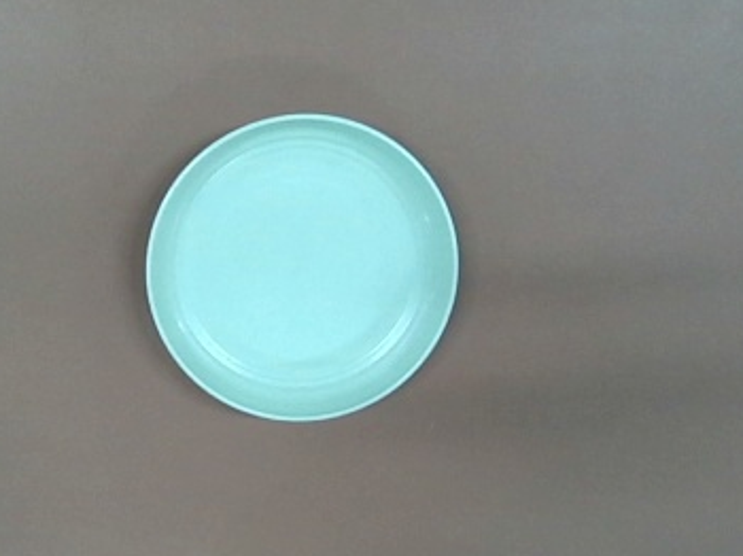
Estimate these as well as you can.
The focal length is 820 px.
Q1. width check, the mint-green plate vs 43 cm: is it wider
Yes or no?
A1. No.

